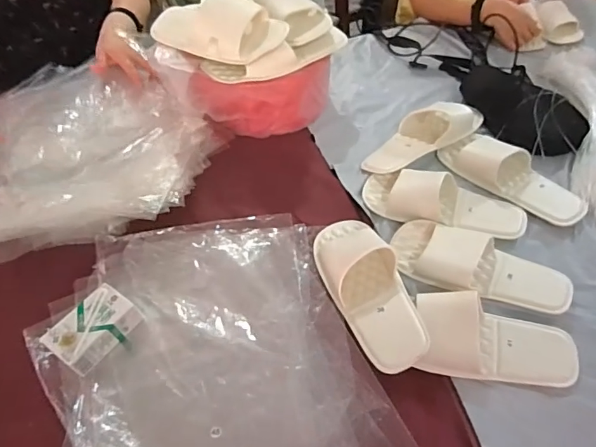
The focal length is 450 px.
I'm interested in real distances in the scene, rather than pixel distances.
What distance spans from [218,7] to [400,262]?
49.8 cm

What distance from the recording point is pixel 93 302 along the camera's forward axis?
61.7 centimetres

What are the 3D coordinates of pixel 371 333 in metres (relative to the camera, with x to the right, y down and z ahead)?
(0.102, 0.152, 0.601)

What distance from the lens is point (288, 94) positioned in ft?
2.690

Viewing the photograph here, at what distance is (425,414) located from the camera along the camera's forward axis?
55.7cm

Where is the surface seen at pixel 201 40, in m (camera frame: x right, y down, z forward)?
(-0.157, -0.299, 0.782)

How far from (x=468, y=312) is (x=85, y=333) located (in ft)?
1.646

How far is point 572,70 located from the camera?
0.875 meters

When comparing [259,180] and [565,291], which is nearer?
[565,291]

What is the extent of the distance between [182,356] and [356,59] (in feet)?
2.421

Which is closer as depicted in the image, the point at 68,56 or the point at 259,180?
the point at 259,180

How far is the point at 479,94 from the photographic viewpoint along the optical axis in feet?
2.854

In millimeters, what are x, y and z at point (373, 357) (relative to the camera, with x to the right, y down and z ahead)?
(102, 181, 584)

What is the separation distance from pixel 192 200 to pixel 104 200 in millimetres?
133

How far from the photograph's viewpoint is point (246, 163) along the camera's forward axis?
831 mm

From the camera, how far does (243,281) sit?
2.196 feet

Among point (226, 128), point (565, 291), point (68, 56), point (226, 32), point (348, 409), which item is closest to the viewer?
point (348, 409)

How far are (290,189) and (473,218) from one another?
1.026 feet

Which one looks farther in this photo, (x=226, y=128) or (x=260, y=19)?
(x=226, y=128)

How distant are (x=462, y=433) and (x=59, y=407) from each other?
1.654 feet

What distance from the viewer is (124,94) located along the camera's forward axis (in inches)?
35.23

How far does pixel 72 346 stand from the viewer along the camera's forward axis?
58.0cm

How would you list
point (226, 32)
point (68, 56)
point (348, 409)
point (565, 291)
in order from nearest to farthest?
1. point (348, 409)
2. point (565, 291)
3. point (226, 32)
4. point (68, 56)
